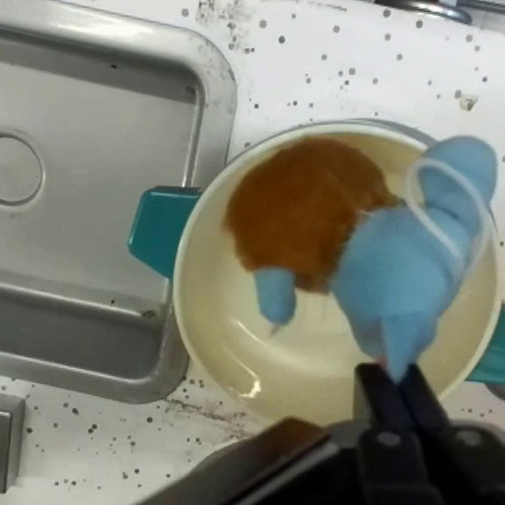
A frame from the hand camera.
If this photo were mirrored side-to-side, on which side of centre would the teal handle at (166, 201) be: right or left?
Right
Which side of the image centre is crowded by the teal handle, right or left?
Left
